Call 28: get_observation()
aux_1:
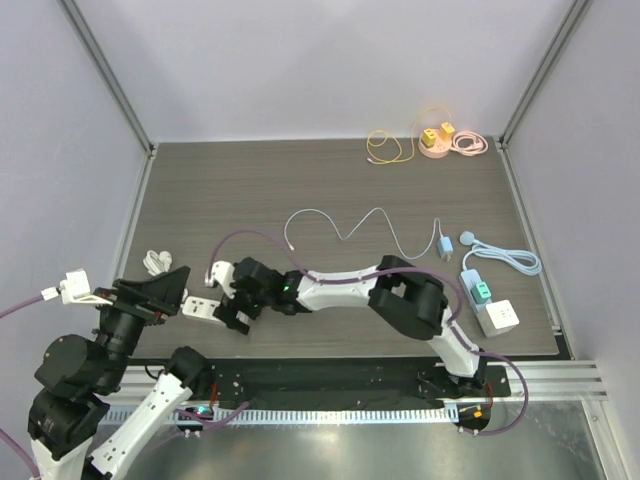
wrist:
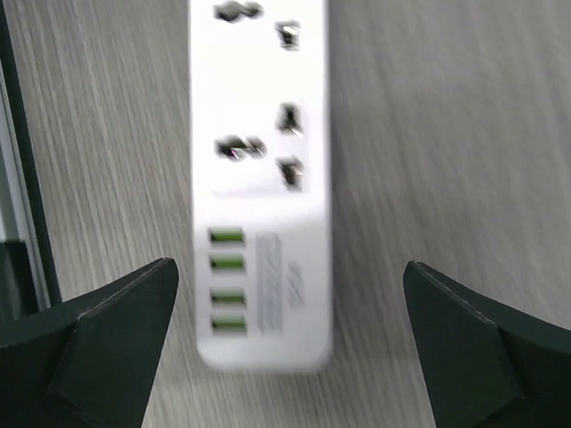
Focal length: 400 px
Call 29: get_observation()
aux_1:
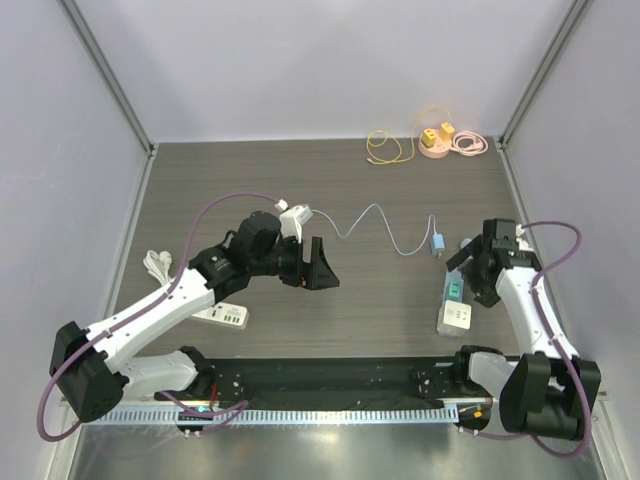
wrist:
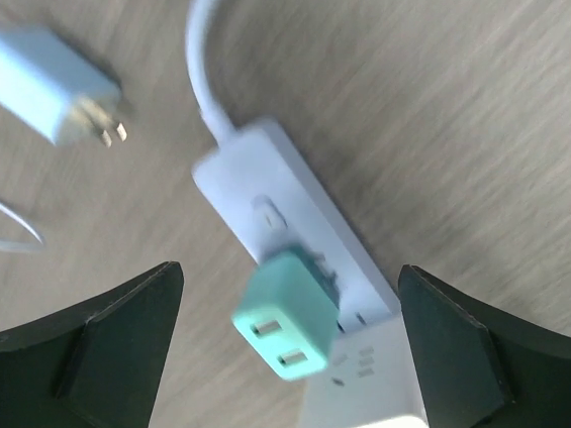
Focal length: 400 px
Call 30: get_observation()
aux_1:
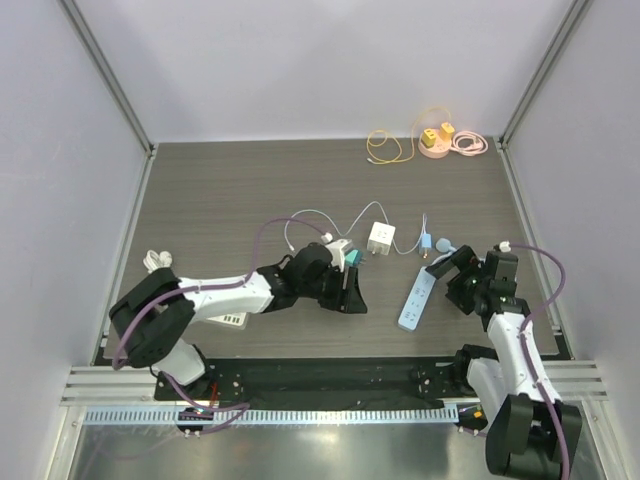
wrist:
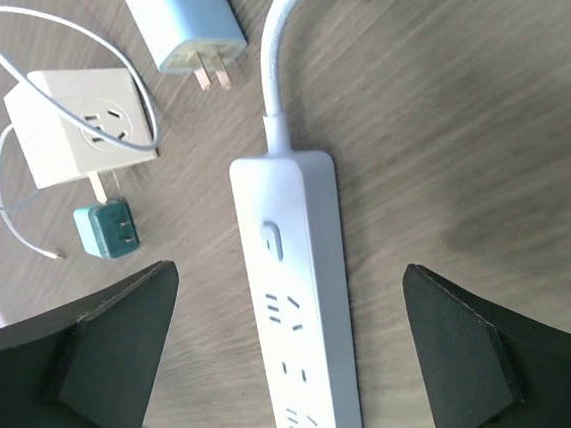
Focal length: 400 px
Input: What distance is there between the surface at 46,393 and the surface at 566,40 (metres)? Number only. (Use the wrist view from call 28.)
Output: 0.209
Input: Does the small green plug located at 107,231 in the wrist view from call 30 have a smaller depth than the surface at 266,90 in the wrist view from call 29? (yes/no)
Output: No.
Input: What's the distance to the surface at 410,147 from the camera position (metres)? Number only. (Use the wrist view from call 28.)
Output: 0.165
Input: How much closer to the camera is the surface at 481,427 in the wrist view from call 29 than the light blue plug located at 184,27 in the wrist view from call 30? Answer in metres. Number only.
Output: 0.081
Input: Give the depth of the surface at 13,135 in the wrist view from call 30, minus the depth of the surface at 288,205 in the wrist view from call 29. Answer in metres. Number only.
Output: 0.250
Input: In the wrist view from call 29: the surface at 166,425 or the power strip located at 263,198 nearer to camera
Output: power strip located at 263,198
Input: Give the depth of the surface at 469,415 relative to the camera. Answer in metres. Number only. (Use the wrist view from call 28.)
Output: 0.092
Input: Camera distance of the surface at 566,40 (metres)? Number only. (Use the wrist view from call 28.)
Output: 0.158
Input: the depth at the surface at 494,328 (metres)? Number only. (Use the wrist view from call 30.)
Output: 0.082
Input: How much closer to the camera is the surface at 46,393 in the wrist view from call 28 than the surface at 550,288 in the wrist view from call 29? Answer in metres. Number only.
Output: 0.125
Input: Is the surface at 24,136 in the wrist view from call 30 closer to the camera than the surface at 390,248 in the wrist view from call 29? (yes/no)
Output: No.
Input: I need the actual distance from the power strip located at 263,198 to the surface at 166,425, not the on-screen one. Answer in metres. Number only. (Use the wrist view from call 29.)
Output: 0.253
